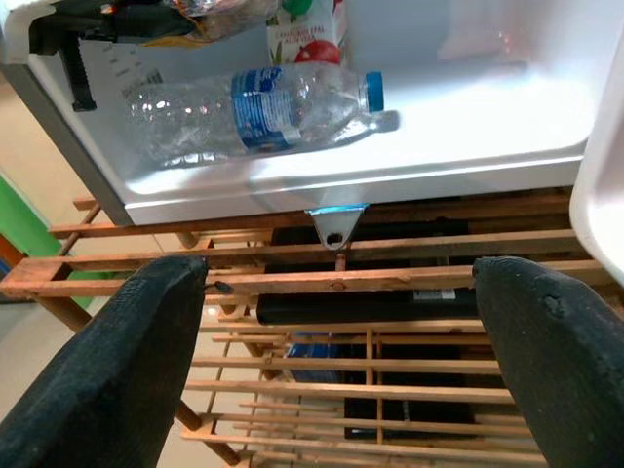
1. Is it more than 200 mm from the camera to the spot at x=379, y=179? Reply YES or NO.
YES.
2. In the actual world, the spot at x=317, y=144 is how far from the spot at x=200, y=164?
Estimated: 102 mm.
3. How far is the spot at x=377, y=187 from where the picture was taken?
Roughly 292 mm from the viewpoint.
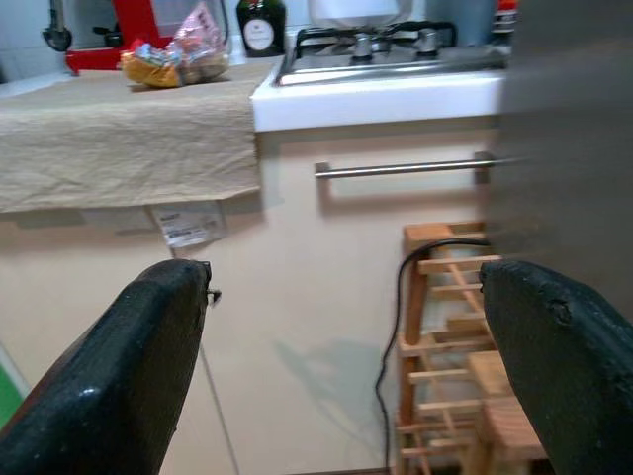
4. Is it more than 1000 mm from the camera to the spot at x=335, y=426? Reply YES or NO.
NO.
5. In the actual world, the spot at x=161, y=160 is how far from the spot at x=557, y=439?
Estimated: 426 mm.
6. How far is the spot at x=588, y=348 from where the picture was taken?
Roughly 64 mm from the viewpoint.
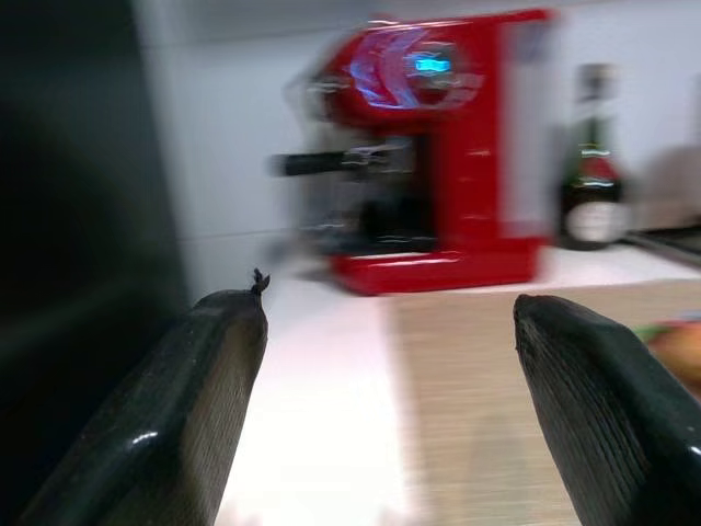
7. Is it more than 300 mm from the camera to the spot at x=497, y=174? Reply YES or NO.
YES.
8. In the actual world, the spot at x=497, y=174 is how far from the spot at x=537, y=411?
Estimated: 422 mm.
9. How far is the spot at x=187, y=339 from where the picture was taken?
Roughly 72 mm from the viewpoint.
